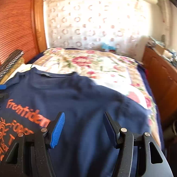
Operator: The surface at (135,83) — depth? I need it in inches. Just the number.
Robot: 27.3
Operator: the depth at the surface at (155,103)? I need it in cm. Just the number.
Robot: 51.2
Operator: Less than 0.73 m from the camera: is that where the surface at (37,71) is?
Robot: Yes
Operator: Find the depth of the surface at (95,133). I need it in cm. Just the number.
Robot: 14.0
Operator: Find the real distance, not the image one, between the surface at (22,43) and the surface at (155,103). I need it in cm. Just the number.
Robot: 157.5
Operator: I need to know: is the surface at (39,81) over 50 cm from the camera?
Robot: No
